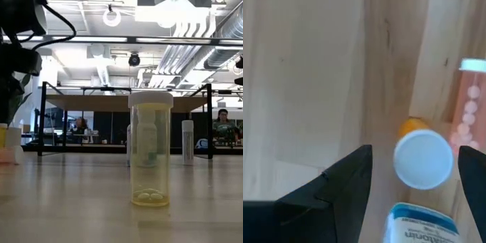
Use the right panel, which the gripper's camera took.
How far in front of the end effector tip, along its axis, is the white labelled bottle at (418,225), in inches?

0.7 inches

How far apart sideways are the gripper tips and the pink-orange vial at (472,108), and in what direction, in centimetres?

right by 3.9 centimetres

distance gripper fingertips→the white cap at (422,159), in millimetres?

3 millimetres

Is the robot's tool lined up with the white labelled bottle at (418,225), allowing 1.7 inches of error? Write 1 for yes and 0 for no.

0

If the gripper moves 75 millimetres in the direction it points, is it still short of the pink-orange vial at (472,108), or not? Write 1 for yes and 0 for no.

0

